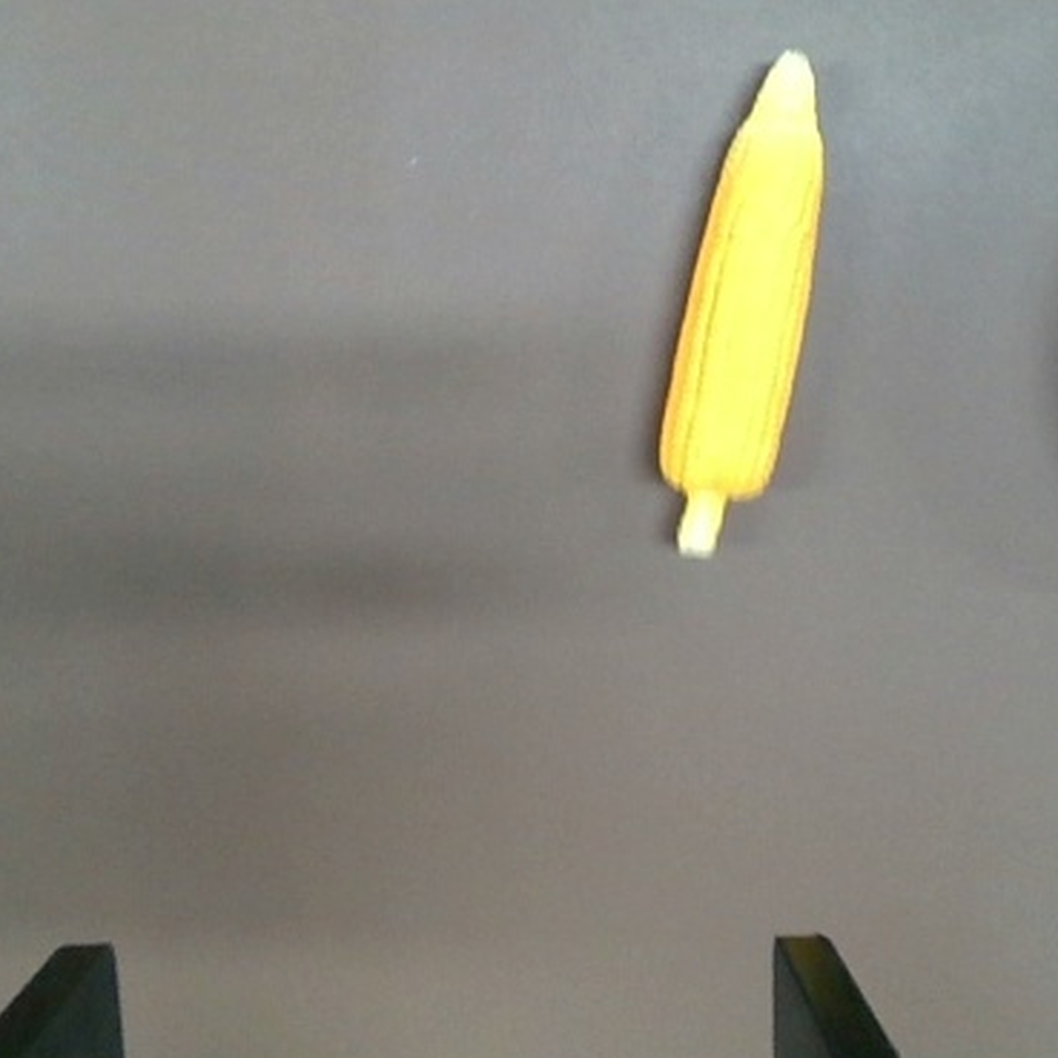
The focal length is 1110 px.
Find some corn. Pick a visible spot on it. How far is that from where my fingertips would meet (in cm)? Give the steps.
Where the fingertips would meet: pixel (450, 956), depth: about 16.4 cm
Corn: pixel (749, 296), depth: about 44.0 cm
Ahead = object depth - fingertip depth = 44.0 - 16.4 = 27.6 cm
Right of the fingertips: about 10.1 cm
Down from the fingertips: about -16.1 cm
Total distance = sqrt(ahead^2 + right^2 + down^2) = sqrt(27.6^2 + 10.1^2 + (-16.1)^2) = 33.5 cm
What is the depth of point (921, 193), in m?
0.463
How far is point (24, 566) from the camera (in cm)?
54.3
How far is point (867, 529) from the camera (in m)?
0.507
